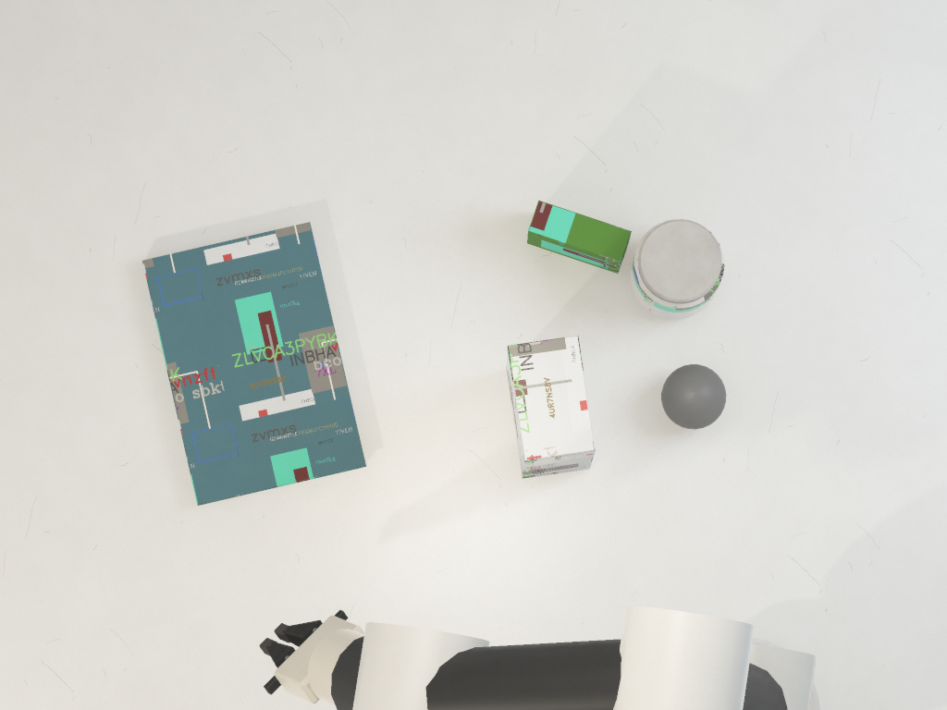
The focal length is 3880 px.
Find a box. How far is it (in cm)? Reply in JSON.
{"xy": [550, 407], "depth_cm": 324.7}
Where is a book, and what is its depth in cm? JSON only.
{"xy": [253, 363], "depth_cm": 341.0}
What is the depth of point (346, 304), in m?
3.429
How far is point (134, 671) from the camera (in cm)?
339.1
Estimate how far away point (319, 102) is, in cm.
345.1
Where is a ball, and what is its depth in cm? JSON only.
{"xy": [694, 397], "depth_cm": 336.2}
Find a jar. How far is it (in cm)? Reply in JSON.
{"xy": [677, 269], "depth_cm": 333.2}
